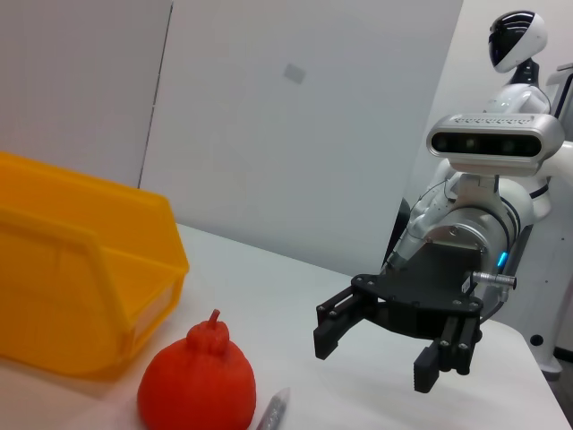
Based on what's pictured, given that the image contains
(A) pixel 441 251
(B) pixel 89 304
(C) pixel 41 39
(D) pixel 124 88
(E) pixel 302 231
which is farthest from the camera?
(E) pixel 302 231

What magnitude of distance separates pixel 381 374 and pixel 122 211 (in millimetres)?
289

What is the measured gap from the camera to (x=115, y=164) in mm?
772

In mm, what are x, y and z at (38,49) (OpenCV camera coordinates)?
(-241, -167, 549)

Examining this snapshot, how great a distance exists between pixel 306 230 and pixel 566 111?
1.337 m

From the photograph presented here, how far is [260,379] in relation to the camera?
1.535ft

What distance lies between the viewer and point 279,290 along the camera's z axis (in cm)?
67.4

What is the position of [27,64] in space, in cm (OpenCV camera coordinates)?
(-24.8, -15.0, 54.0)

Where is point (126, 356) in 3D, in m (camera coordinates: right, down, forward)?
(-0.110, 0.099, 0.393)

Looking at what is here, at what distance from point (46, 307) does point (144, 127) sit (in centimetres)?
48.4

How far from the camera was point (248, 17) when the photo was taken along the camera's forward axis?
78.8cm

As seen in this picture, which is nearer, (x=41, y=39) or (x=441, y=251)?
(x=441, y=251)

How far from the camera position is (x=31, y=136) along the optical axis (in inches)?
22.79

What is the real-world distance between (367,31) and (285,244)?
334 millimetres

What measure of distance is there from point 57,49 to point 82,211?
196 millimetres

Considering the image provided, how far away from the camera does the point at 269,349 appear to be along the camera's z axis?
521mm

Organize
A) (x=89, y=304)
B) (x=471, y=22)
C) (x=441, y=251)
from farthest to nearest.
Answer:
1. (x=471, y=22)
2. (x=441, y=251)
3. (x=89, y=304)

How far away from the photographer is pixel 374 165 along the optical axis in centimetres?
81.1

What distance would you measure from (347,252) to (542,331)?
1391 millimetres

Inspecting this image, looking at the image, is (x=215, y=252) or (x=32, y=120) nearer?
(x=32, y=120)

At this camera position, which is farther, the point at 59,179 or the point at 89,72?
the point at 89,72

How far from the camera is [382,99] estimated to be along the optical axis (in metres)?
0.791

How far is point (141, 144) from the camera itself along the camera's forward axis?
83.5cm
